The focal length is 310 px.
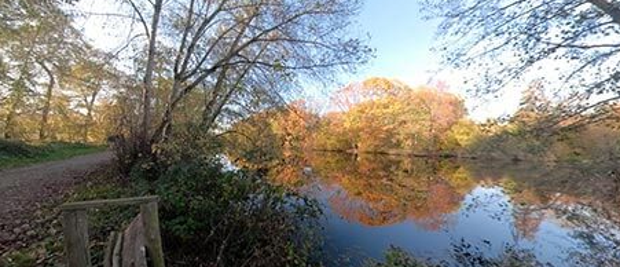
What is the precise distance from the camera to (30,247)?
4380 millimetres

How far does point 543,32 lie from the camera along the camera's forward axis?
3827 millimetres

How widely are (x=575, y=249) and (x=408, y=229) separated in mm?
4168

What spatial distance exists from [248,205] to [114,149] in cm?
585

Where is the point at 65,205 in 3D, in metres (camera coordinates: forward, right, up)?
(2.96, -2.22, -0.66)

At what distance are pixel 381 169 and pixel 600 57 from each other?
62.8ft

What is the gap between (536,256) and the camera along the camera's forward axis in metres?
6.35

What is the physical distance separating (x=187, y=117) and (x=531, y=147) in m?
7.42

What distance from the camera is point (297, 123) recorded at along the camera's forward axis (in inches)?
369

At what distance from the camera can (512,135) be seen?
4285 millimetres

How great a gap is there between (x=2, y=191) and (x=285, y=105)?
22.2 feet

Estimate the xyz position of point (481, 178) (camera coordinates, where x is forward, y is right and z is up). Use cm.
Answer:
(1814, 1043, -271)

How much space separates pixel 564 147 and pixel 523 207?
4.19m

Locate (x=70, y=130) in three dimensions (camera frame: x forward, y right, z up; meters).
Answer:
(23.45, -17.11, 0.22)

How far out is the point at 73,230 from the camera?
3145mm

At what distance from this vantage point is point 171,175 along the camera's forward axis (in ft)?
20.1

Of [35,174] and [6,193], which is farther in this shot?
[35,174]

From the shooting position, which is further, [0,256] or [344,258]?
[344,258]

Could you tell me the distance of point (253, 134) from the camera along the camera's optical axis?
8.04 m

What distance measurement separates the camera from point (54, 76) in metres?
20.1

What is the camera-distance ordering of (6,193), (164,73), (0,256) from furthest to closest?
(164,73)
(6,193)
(0,256)

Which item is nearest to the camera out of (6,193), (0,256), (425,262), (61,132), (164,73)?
(0,256)

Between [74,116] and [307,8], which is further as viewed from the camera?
[74,116]
